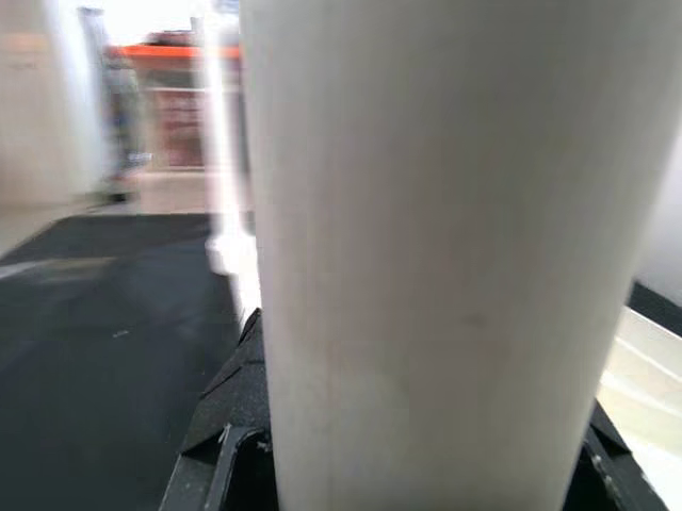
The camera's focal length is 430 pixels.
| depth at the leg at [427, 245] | 1.8 inches |
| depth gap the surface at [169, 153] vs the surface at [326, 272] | 37.6 inches |
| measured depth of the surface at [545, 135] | 1.6 inches |
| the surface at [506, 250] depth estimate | 1.8 inches |
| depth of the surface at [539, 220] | 1.7 inches |
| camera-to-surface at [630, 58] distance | 1.6 inches |
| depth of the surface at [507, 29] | 1.5 inches |
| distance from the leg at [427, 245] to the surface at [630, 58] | 1.0 inches |
